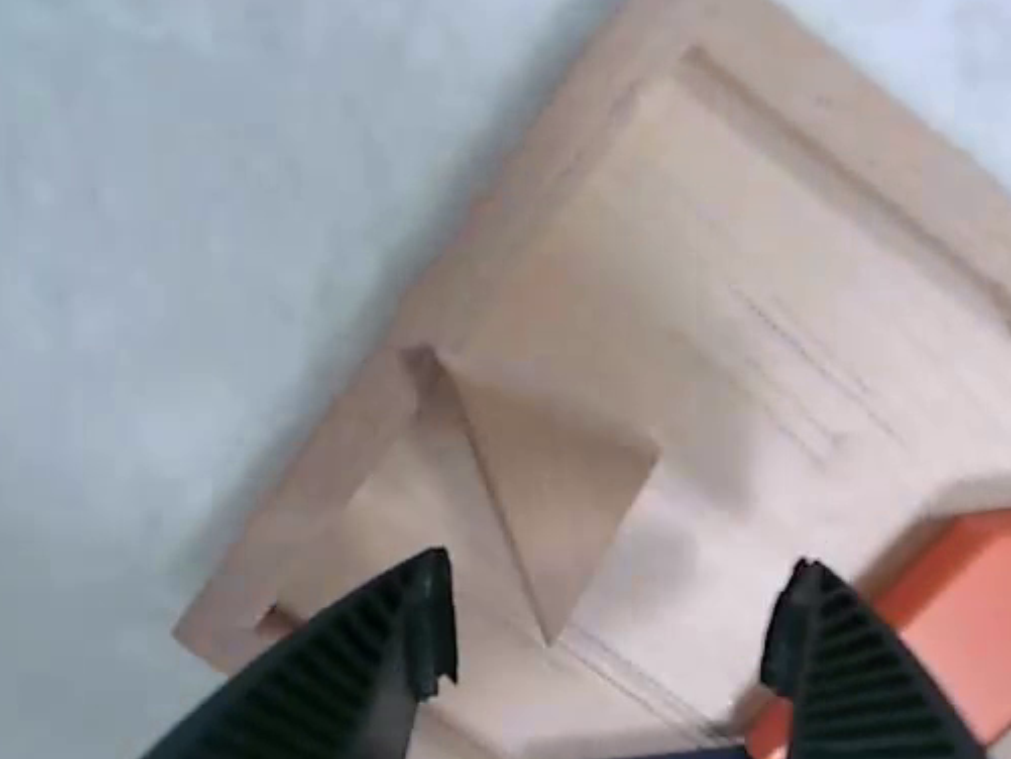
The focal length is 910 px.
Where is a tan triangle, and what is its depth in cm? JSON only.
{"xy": [568, 475], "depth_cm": 13.5}
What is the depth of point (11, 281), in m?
0.130
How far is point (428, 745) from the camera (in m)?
0.146
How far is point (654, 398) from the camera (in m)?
0.133
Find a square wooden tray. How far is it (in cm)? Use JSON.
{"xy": [737, 330], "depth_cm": 13.0}
